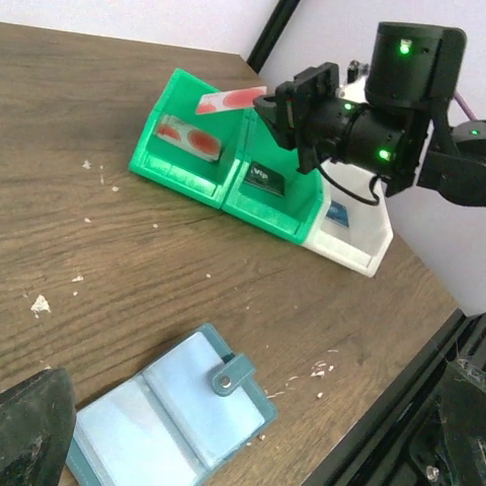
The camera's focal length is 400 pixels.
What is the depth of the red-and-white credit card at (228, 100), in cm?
50.3
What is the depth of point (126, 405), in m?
0.314
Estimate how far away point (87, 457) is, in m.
0.281
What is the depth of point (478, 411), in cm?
7.9
